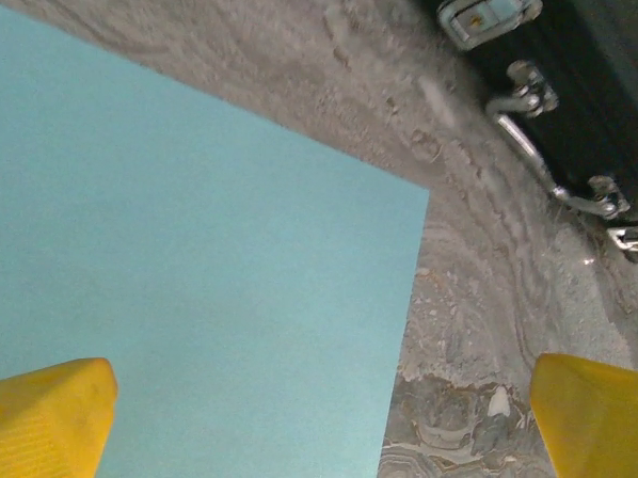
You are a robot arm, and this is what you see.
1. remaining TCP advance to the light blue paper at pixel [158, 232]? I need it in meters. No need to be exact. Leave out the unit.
0.06
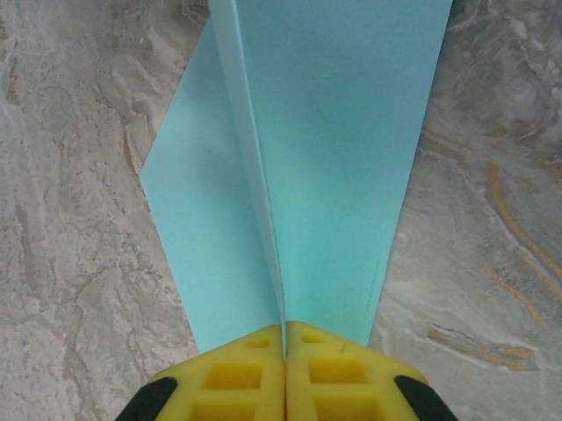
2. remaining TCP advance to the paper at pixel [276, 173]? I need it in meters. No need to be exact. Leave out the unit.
0.04
